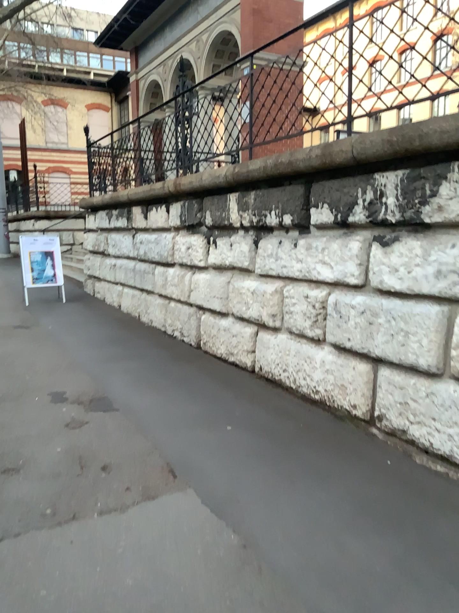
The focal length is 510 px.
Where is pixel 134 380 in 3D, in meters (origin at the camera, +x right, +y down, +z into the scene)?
(-0.86, 0.73, 4.60)

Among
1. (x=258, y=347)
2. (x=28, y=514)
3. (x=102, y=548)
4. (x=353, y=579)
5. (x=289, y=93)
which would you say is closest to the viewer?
(x=353, y=579)

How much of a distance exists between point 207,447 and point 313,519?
3.23 ft

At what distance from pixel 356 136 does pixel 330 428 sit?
2.01m

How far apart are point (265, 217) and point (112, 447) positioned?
7.76 ft

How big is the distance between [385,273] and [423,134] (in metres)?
0.89

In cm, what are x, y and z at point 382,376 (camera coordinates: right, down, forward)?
(102, 50, 337)

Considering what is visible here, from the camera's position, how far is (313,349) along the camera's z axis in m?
3.99

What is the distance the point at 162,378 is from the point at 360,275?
2.10 meters

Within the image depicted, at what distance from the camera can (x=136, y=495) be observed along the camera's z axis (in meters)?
2.77

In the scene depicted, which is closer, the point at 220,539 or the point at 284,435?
the point at 220,539

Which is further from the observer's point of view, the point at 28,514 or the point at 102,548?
the point at 28,514

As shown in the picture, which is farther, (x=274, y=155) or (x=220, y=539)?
(x=274, y=155)

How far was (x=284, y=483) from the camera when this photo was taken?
2.87 m

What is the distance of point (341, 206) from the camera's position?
12.2ft

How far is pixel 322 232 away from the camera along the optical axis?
12.8ft

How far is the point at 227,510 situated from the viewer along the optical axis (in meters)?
2.62

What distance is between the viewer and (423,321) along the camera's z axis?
121 inches

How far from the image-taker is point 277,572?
216 centimetres

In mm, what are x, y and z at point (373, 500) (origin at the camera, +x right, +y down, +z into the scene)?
(766, 1063, 2701)

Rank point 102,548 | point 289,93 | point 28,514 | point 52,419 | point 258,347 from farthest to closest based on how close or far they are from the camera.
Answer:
point 258,347
point 289,93
point 52,419
point 28,514
point 102,548

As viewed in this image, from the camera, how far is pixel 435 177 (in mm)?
3004

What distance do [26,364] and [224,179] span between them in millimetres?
2652
